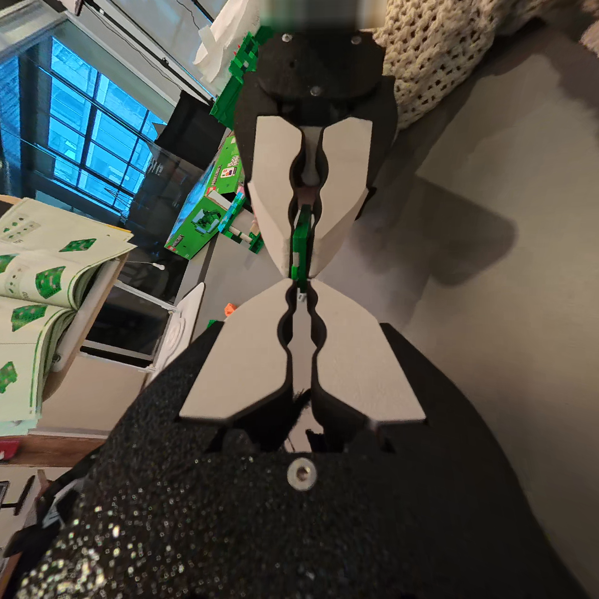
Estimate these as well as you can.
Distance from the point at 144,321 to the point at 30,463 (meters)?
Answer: 2.26 metres
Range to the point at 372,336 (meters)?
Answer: 0.09 metres
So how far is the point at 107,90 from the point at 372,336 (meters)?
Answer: 5.44 metres
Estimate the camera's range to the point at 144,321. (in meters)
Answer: 3.72 metres
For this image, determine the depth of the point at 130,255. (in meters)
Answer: 3.73 metres
